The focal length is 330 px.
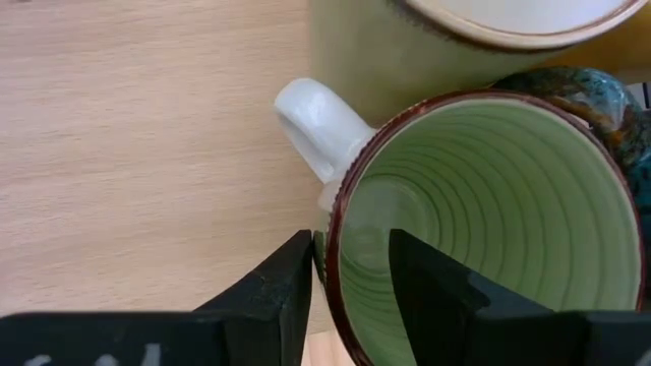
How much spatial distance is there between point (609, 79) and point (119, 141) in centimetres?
20.6

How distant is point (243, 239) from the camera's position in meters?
0.18

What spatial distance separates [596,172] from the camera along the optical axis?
0.09m

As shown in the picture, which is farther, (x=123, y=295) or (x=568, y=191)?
(x=123, y=295)

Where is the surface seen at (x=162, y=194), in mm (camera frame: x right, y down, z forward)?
(-86, 6, 175)

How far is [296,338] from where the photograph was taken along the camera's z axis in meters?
0.08

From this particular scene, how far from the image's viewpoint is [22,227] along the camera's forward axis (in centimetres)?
16.3

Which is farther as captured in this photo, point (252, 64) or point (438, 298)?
point (252, 64)

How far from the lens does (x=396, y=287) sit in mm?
98

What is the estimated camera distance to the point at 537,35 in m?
0.07

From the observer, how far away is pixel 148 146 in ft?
0.57

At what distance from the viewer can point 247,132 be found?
0.18 m

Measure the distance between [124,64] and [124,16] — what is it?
0.03 metres

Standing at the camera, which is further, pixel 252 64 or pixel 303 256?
pixel 252 64

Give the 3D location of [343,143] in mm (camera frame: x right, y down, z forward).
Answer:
(6, -12, 97)

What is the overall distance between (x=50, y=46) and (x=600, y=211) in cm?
24.6

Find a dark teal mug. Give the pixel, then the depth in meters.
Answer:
[610,112], 0.094 meters

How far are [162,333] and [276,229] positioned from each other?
0.15 metres

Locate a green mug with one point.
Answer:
[478,224]
